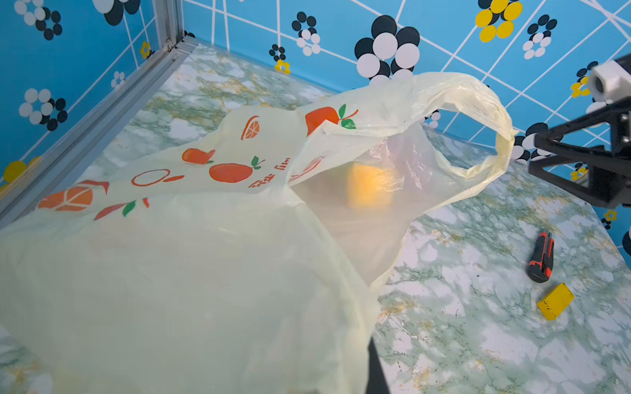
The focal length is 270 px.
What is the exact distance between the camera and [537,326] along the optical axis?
43.2cm

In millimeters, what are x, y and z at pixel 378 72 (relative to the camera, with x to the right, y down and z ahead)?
(155, -280, 615)

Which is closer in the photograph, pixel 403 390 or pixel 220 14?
pixel 403 390

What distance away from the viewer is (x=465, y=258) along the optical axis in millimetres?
469

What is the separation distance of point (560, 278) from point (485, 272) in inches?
7.74

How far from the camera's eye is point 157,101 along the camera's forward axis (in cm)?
47.8

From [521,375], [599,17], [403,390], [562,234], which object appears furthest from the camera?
[562,234]

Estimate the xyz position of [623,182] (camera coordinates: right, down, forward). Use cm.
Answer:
(29.5, -1.1, 22.2)

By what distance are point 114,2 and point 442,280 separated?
2.235ft

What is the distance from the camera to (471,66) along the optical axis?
0.566 m

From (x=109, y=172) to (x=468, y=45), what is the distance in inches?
26.84

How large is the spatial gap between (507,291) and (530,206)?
272 mm

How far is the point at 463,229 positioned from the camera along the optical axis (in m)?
0.507

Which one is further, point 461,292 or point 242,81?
point 242,81

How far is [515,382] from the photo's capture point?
0.375 metres

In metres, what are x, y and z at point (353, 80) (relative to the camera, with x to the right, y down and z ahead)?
(0.097, -0.270, 0.641)

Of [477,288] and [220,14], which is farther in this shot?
[220,14]

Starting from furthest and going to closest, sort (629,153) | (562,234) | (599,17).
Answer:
(562,234) → (599,17) → (629,153)

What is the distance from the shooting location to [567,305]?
45.3cm

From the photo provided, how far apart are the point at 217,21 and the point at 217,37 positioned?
34mm

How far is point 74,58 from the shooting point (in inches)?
16.79

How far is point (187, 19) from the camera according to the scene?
59.6cm

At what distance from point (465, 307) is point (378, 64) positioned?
1.639 ft
